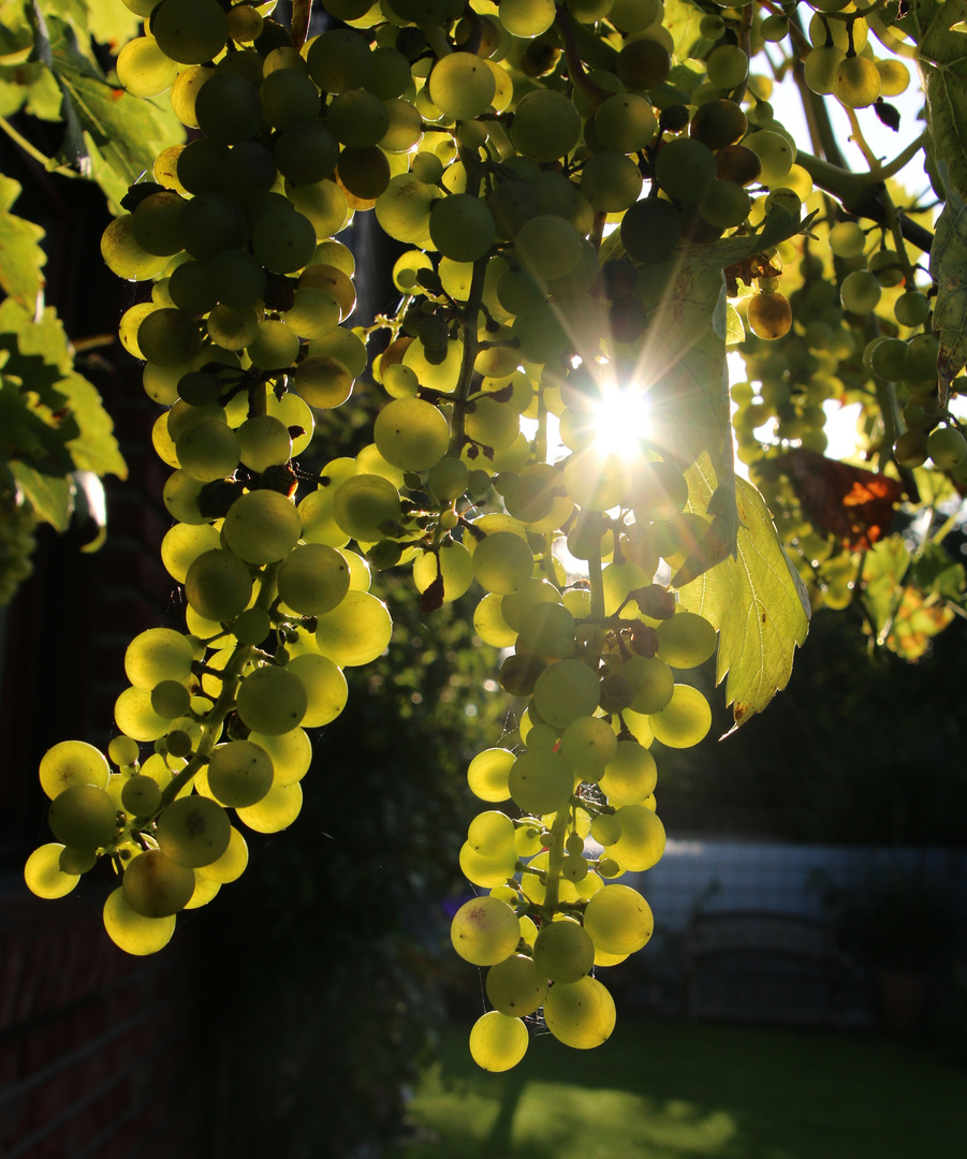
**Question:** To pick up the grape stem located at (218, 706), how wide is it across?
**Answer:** 0.4 cm

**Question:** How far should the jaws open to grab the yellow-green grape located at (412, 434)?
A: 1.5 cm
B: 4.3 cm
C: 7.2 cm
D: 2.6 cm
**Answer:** A

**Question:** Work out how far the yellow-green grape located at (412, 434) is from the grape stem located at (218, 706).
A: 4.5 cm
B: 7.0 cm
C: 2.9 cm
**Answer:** B

